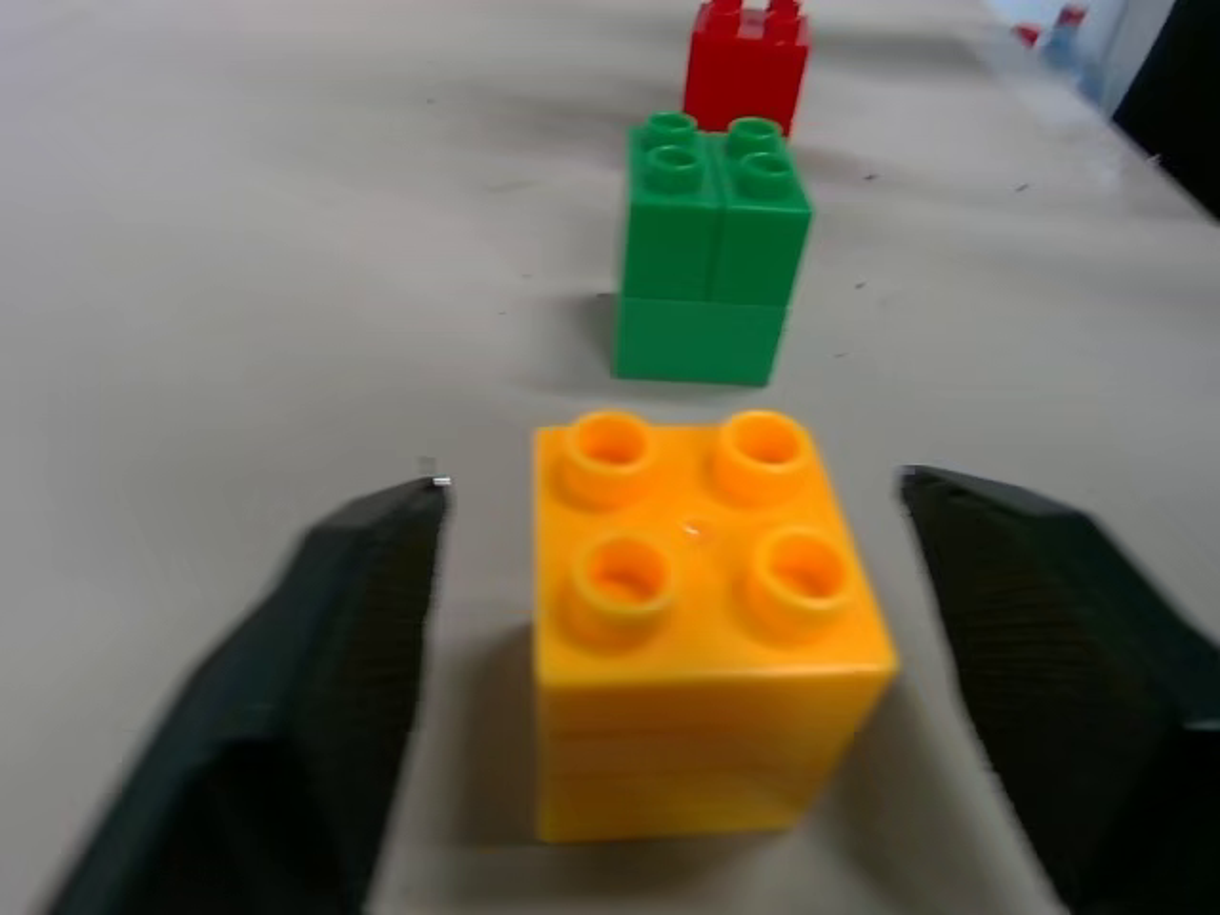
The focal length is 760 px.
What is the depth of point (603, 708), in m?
0.068
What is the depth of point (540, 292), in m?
0.167
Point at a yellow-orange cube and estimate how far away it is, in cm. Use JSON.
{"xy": [713, 652], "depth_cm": 6.8}
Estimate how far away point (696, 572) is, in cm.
7.4
